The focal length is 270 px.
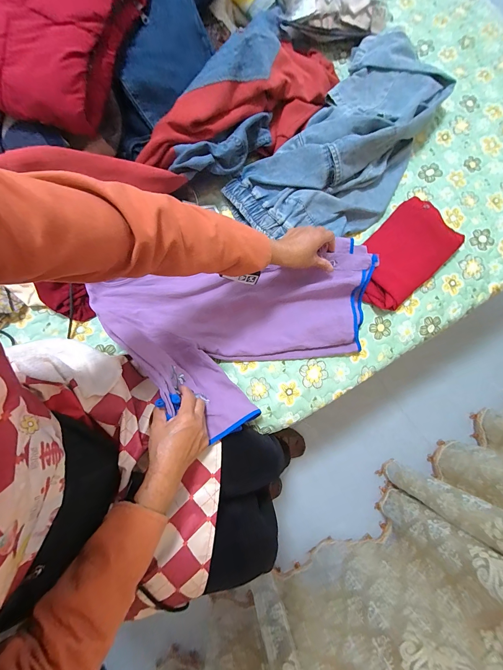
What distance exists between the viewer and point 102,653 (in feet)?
0.837

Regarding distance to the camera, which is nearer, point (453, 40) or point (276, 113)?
point (276, 113)

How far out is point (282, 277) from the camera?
530 mm

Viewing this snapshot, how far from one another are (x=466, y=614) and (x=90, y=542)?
76.4 cm

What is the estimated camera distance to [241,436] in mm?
465

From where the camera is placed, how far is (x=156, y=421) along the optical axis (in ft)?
1.253

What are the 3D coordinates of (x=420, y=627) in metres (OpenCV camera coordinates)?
(0.328, 0.567, 0.516)

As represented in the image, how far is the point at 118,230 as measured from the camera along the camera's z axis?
249 mm

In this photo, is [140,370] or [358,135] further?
[358,135]

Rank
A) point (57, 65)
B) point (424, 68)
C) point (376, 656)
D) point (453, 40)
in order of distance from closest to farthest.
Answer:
point (57, 65) < point (376, 656) < point (424, 68) < point (453, 40)

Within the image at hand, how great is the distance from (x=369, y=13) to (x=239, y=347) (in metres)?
0.866

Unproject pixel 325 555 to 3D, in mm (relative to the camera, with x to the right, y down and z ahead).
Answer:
(214, 641, 770)

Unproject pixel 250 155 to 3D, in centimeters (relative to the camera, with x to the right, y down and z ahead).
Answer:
(-0.3, -39.8, 59.1)

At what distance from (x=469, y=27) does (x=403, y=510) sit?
1317mm

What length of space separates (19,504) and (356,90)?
92.6 centimetres

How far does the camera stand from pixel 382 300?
0.522 m

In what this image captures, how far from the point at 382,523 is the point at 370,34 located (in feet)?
4.521

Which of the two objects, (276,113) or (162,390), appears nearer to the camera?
(162,390)

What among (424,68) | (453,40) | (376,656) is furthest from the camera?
(453,40)

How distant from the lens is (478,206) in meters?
0.598

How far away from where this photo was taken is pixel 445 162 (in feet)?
2.032

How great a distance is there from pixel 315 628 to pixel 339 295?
77.2 cm

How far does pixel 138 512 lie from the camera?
0.309 metres
